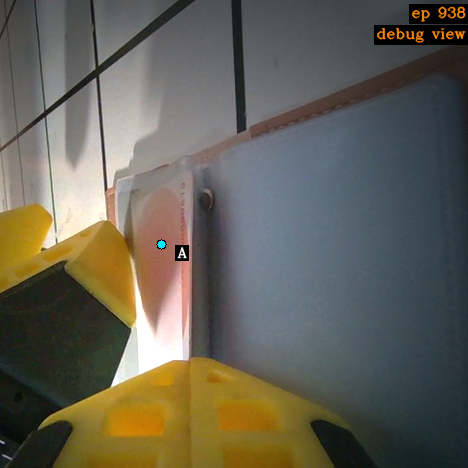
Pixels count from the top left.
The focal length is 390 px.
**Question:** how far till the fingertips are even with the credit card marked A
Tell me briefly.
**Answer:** 1.9 inches.

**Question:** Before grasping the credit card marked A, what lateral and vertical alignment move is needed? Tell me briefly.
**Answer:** Translate 0.3 inches left and 0.5 inches up.

